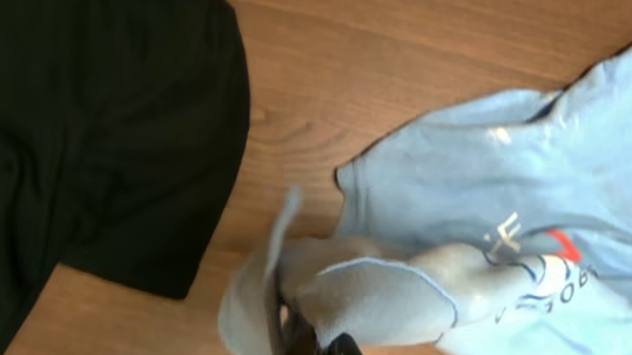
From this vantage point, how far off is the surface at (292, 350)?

0.081 m

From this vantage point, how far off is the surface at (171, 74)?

0.369 m

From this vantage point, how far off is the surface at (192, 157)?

0.371 m

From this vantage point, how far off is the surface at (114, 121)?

0.364 m

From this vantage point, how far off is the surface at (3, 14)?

0.361 m

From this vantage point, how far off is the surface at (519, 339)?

0.367 m

